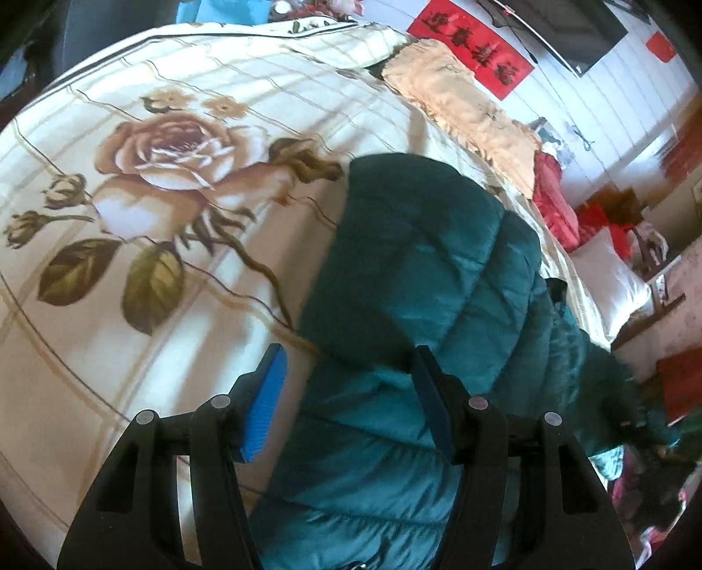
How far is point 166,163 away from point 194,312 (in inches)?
5.25

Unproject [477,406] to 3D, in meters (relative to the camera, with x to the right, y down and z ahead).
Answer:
(0.040, 0.037, 0.071)

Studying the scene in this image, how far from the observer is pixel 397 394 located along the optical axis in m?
0.13

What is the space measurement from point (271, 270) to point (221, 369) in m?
0.07

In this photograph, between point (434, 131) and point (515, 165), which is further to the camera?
point (515, 165)

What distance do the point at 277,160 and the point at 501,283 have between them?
0.21 meters

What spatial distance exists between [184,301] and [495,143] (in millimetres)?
928

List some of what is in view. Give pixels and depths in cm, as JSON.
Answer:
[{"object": "bed", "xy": [132, 307], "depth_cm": 11.7}]

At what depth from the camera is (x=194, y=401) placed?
0.370ft

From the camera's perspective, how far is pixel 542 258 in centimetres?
45.0

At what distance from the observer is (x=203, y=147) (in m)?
0.19

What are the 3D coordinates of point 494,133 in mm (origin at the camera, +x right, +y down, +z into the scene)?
(482, -504, 685)

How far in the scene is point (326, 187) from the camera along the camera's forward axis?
0.739 feet

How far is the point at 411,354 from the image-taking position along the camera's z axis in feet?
0.41

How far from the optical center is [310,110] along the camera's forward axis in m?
0.29

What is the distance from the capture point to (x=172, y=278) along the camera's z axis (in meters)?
0.14

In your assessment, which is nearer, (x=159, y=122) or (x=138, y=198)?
(x=138, y=198)

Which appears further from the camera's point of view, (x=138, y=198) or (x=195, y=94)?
(x=195, y=94)
